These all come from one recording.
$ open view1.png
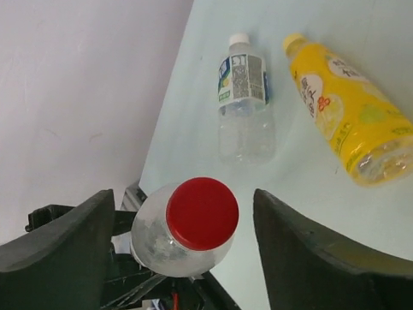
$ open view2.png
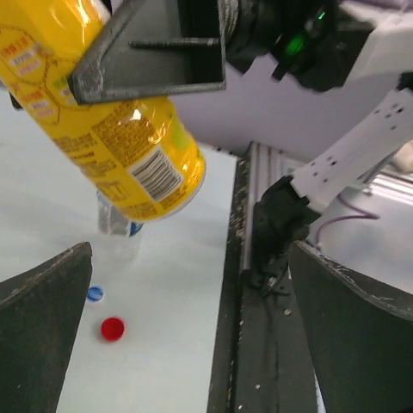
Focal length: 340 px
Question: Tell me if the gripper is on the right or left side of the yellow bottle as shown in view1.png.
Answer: left

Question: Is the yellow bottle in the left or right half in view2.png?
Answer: left

